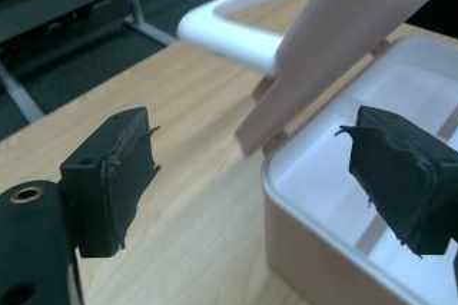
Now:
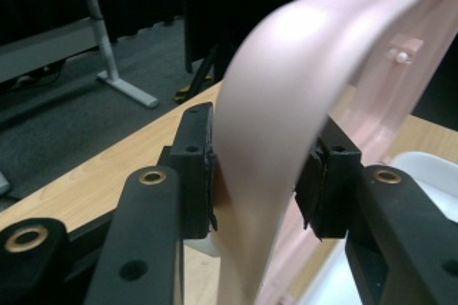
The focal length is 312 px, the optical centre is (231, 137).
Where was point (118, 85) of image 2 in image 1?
[144, 29]
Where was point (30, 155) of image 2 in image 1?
[67, 96]
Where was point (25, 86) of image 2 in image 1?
[56, 33]
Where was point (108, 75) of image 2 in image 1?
[134, 19]
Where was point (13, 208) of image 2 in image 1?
[58, 111]
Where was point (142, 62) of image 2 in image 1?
[167, 6]
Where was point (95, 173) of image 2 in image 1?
[125, 85]
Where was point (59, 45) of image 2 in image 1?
out of view
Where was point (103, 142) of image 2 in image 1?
hidden
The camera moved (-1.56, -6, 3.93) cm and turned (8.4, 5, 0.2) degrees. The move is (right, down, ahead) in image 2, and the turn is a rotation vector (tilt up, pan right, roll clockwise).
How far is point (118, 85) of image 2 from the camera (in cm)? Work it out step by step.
Match in image 1: (144, 29)
Lens distortion: small
Without the rotation = (144, 29) rotated by (-8.4, -5, -0.2) degrees = (118, 76)
Disparity in y = 76 - 85 = -9 px, too small to triangulate
Estimated depth ≈ 178.5 cm
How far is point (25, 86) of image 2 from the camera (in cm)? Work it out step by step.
Match in image 1: (56, 33)
Lens distortion: small
Without the rotation = (56, 33) rotated by (-8.4, -5, -0.2) degrees = (26, 78)
Disparity in y = 78 - 86 = -8 px, too small to triangulate
Estimated depth ≈ 187.3 cm
